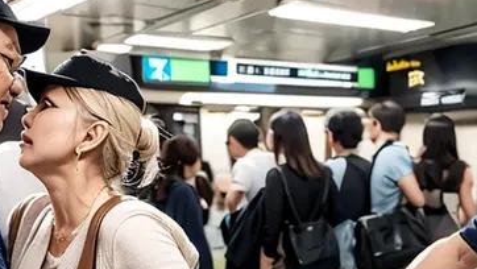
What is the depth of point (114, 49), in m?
5.824
